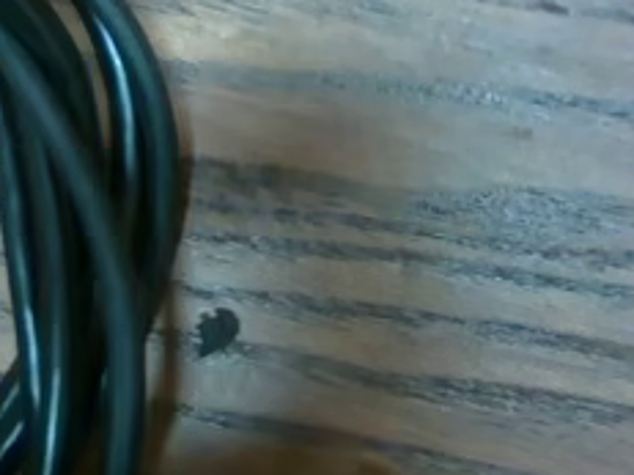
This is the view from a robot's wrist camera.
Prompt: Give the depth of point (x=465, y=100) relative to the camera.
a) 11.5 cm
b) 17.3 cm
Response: a

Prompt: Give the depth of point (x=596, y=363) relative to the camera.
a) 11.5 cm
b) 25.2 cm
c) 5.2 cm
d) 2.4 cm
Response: a

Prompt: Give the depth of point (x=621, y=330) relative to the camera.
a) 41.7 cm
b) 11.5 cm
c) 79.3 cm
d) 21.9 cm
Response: b

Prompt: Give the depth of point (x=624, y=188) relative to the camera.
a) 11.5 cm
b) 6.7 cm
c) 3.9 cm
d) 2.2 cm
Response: a

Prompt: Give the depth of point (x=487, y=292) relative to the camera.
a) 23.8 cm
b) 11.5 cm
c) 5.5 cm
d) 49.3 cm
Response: b

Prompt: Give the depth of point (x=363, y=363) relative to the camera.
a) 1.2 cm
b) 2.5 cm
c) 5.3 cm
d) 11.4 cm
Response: d

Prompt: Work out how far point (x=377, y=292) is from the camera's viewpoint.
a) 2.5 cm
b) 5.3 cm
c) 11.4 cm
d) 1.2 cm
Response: c

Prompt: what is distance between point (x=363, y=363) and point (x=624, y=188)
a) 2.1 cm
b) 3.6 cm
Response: b

